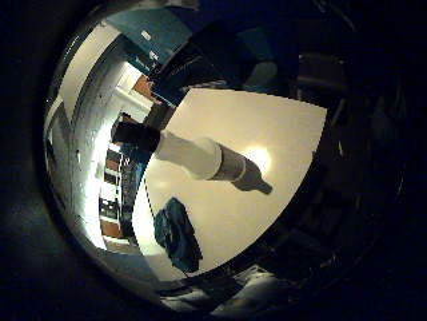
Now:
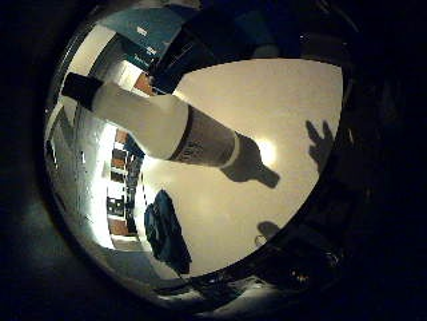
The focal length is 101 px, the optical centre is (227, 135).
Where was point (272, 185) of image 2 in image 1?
[268, 193]
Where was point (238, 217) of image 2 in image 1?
[244, 216]
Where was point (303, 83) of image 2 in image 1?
[294, 121]
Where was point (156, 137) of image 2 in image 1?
[204, 169]
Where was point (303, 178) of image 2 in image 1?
[288, 189]
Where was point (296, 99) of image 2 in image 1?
[287, 134]
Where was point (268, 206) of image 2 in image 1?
[265, 207]
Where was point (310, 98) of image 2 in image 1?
[297, 133]
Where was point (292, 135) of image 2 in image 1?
[282, 160]
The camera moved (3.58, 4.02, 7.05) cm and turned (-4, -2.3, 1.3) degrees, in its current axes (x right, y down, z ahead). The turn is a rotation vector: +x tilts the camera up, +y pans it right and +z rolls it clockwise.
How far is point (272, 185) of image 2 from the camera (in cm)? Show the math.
Same point in image 1: (268, 193)
Lens distortion: too large to triangulate
Estimated depth ~ 13.1 cm
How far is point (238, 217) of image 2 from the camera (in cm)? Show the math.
Same point in image 1: (244, 216)
Lens distortion: too large to triangulate
Estimated depth ~ 14.1 cm
